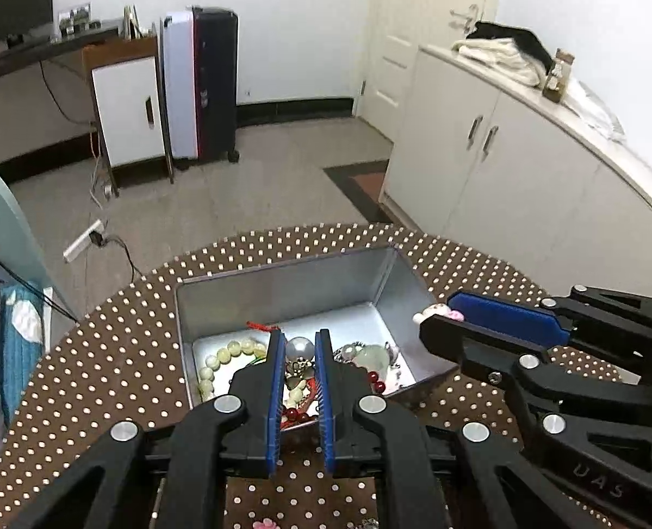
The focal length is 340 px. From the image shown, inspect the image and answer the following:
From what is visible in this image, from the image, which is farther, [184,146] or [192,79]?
[184,146]

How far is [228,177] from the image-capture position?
1.540 metres

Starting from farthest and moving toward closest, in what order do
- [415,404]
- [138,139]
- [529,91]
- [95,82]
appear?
[138,139] → [95,82] → [529,91] → [415,404]

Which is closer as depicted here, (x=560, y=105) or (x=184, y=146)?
(x=560, y=105)

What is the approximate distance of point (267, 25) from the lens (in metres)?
1.602

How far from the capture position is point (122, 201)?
1.314 metres

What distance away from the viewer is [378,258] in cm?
22.2

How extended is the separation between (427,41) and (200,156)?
1.365 m

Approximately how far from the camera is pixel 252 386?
0.087 metres

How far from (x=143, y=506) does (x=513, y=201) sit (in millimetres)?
1083

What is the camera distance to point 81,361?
18.6 centimetres

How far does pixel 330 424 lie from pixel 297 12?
2.194 meters

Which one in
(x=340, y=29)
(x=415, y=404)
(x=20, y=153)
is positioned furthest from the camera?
(x=340, y=29)

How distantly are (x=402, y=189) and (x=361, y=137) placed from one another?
2.764ft

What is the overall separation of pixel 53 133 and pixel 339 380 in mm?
2176

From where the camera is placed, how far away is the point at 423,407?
0.692 feet

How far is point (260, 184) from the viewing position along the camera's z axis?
1535 mm

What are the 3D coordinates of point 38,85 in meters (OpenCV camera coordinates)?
(-1.544, -0.982, 1.117)

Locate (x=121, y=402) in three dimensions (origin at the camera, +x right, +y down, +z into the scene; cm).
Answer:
(-13.1, 9.2, 17.6)

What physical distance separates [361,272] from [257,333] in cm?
8.3

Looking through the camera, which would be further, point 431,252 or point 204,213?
point 204,213

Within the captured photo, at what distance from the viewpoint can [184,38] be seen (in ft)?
3.413

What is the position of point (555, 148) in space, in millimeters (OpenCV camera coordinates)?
(631, -308, 717)
